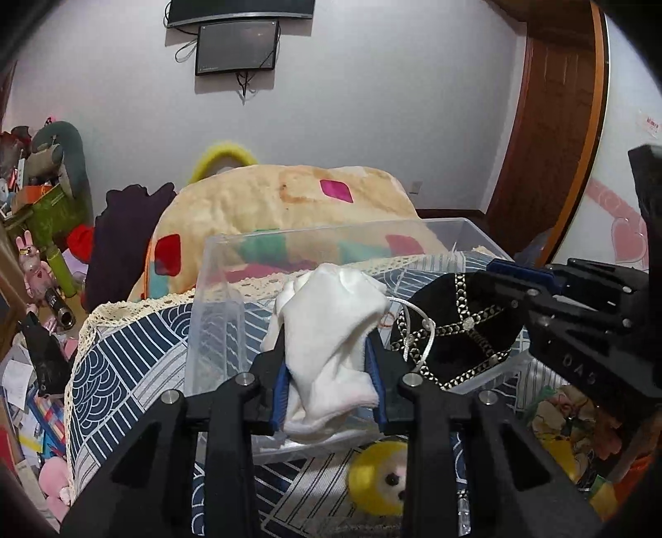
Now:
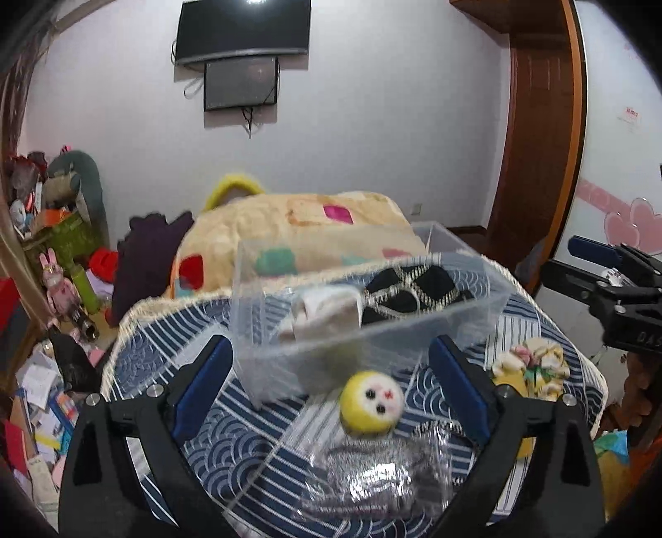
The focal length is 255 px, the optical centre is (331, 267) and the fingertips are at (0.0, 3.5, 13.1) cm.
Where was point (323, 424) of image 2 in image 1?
[323, 497]
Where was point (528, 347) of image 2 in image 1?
[570, 397]
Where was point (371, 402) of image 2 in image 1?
[391, 489]
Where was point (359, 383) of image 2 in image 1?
[377, 466]
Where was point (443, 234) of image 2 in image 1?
[474, 232]
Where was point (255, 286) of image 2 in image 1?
[231, 289]
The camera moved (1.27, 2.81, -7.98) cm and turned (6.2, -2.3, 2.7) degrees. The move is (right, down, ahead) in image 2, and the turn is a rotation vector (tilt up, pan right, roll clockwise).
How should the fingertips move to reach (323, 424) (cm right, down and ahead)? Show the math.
Same point in image 1: (323, 497)
Lens distortion: too large to triangulate
Depth: about 17.3 cm
Right of the camera: about -0.6 cm
Down from the camera: about 12.3 cm
From the fingertips = (right, down, depth) - fingertips = (-0.6, 12.3, 17.3) - (0.0, 3.5, 13.1) = (-0.6, 8.8, 4.2) cm
Would the fingertips close on that exact spot? no
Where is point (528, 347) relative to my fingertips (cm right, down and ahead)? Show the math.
Same point in image 1: (570, 397)
Lens distortion: too large to triangulate
Depth: about 17.2 cm
Right of the camera: about 17.9 cm
Down from the camera: about 7.2 cm
From the fingertips = (right, down, depth) - fingertips = (17.9, 7.2, 17.2) - (0.0, 3.5, 13.1) = (17.9, 3.7, 4.1) cm
Would the fingertips close on that exact spot? no
